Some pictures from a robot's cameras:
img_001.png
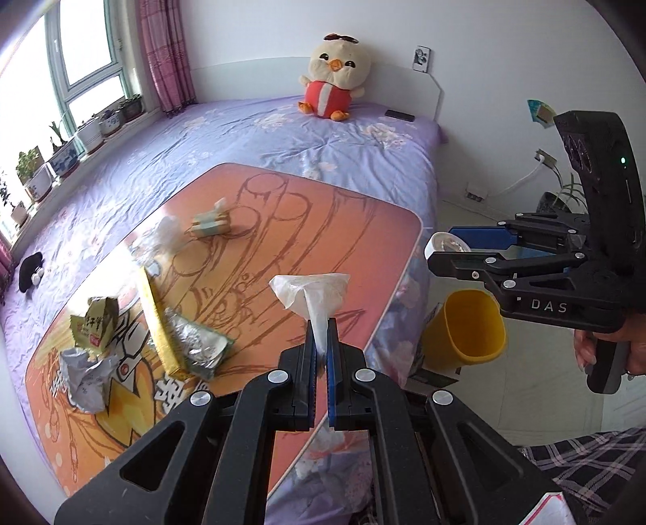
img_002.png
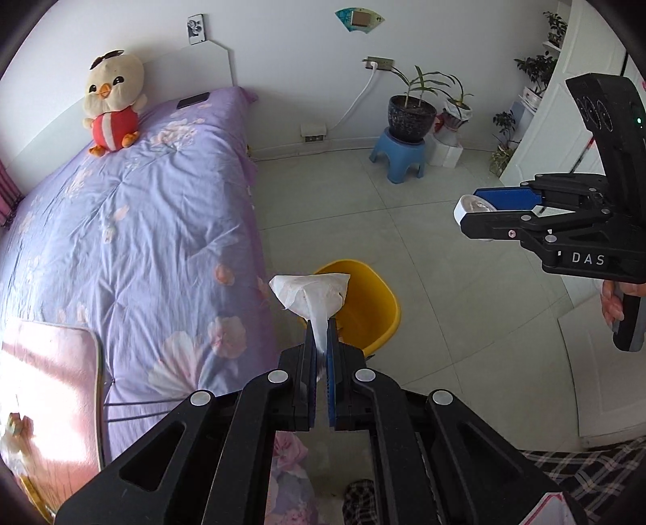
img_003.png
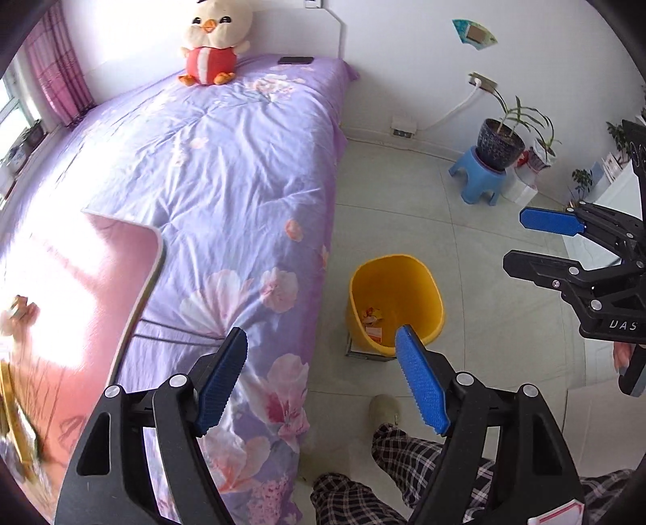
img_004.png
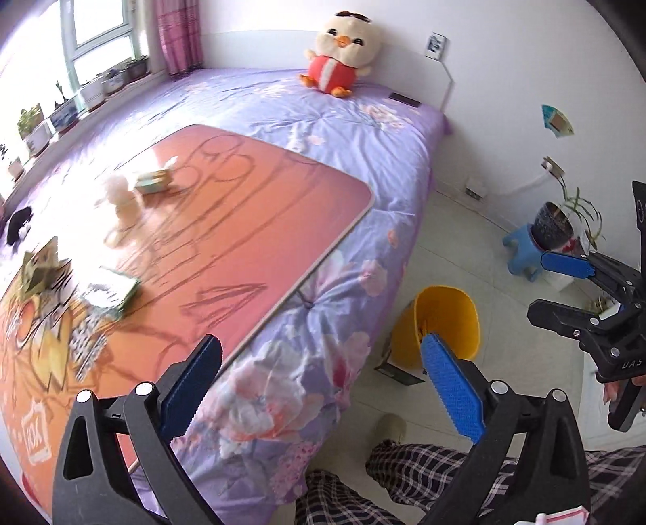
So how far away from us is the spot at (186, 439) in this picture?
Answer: Looks like 28.1 cm.
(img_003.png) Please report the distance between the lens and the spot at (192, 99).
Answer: 76.7 cm from the camera.
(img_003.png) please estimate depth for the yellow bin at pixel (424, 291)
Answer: Its depth is about 58.7 cm.
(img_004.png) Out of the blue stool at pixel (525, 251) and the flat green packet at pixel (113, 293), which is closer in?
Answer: Should be the flat green packet.
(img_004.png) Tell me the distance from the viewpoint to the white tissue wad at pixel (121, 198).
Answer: Approximately 22.5 cm.
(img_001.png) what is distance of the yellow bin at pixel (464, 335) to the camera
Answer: Close to 74.8 cm.
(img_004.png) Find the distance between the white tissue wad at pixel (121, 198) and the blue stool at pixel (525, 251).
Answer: About 162.1 cm apart.
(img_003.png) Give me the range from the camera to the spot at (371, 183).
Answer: 118.0 cm, roughly.
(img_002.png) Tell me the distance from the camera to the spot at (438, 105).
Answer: 116.5 cm, roughly.
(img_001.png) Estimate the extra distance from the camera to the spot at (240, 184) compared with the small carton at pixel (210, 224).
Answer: My estimate is 9.4 cm.
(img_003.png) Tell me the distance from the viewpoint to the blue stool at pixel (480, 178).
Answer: I'd say 102.6 cm.
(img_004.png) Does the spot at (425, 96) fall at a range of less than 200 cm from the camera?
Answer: yes
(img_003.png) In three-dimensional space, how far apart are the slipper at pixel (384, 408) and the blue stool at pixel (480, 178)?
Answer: They're about 115.0 cm apart.
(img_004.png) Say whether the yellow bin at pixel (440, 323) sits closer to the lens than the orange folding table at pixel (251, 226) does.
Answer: no
